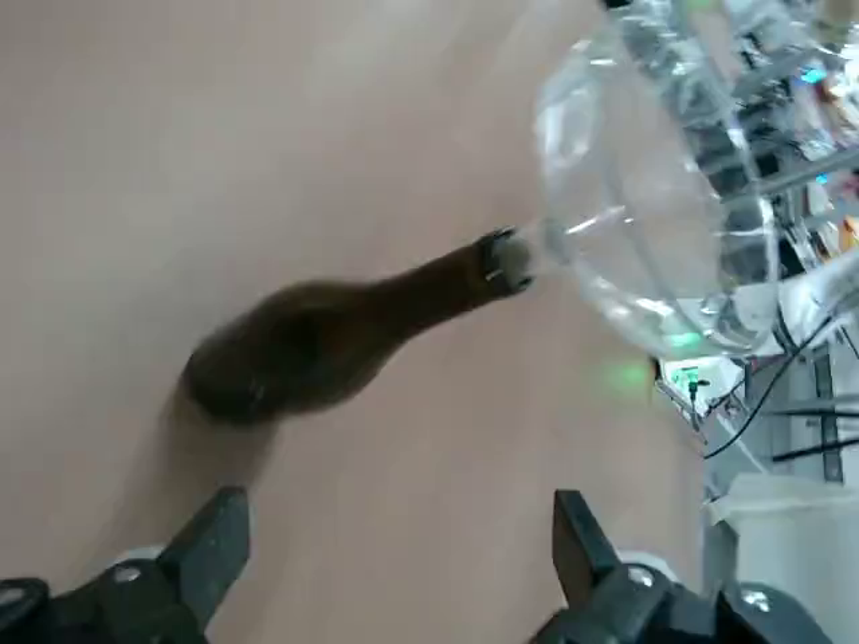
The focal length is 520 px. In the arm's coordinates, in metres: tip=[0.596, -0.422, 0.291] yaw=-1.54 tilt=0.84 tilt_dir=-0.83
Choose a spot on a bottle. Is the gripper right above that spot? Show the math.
Bottle: at (302, 352)
Going straight down, the gripper lands at: (156, 518)
Gap right in the image ≈ 0.027 m
Gap up in the image ≈ 0.089 m
Image right, in the arm's axes = (cos(yaw), sin(yaw)) = (cos(-1.54), sin(-1.54)) = (0.031, -1.000)
Image up, in the arm's axes = (-sin(yaw), cos(yaw)) = (1.000, 0.031)
Move = gap right · image right + gap up · image up = 0.027 · (0.031, -1.000) + 0.089 · (1.000, 0.031) = (0.090, -0.024) m
New position = tip + move = (0.596, -0.422) + (0.090, -0.024) = (0.686, -0.446) m
Distance to move = √(0.090² + (-0.024)²) = 0.093 m
Lined up (within 0.02 m)? 0.093 ≥ 0.02, so no
